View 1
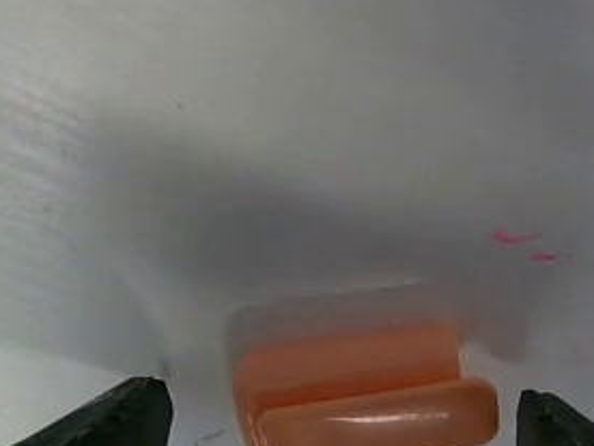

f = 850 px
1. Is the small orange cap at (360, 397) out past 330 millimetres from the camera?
no
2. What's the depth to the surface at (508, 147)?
137 millimetres
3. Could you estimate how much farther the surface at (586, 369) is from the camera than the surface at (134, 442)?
24 millimetres
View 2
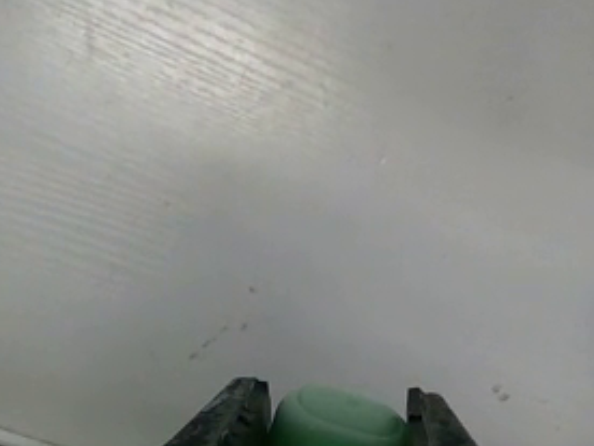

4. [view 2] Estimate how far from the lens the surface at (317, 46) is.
344 millimetres
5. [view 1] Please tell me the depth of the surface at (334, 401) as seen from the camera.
143 millimetres
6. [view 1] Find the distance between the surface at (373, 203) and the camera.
142 millimetres
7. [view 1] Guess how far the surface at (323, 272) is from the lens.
148 millimetres
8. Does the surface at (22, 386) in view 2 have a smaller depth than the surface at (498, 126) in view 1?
no
